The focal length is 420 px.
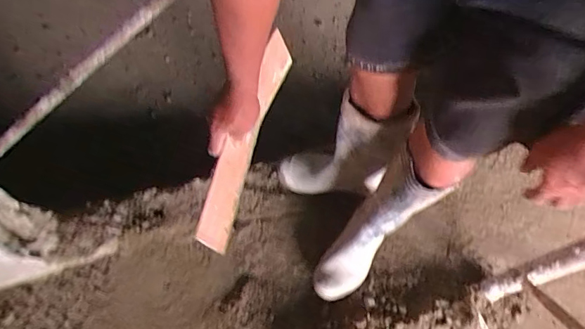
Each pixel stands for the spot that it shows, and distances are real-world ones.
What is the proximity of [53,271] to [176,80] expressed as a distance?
63.5 cm

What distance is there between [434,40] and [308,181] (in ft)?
1.716

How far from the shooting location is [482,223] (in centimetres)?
104.0

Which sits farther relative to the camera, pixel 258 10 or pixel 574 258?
pixel 574 258

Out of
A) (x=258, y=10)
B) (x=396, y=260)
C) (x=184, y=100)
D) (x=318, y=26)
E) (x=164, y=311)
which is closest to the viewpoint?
(x=258, y=10)

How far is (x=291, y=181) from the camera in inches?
40.27

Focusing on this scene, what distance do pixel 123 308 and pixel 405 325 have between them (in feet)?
1.941

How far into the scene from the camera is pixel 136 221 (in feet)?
3.175

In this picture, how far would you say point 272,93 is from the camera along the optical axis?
81.8 centimetres

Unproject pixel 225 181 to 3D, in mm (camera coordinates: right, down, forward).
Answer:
(-110, 27, 692)

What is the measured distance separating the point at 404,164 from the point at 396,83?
5.62 inches

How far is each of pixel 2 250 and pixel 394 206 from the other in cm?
70.5

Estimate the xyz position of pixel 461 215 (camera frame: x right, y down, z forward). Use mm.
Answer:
(418, 126, 1045)

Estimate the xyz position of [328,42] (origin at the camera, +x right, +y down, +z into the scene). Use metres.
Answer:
(0.124, -0.418, 1.448)

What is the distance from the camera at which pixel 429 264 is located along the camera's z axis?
3.246ft

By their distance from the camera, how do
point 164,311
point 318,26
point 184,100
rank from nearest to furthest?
point 164,311 < point 184,100 < point 318,26

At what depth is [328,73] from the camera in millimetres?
1410

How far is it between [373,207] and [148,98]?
86.6cm

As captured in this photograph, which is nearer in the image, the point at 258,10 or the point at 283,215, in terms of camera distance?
the point at 258,10

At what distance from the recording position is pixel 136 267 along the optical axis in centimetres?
93.1

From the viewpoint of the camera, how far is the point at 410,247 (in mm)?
1005

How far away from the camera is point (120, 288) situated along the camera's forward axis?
2.966ft
